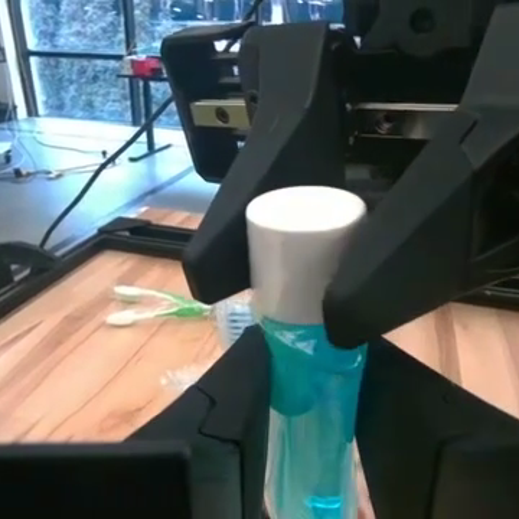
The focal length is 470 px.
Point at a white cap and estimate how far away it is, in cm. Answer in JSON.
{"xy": [304, 216], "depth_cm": 8.4}
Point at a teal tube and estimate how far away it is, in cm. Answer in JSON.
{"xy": [312, 492], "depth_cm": 9.4}
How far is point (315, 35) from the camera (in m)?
0.12
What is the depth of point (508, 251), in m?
0.11
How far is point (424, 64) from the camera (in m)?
0.14
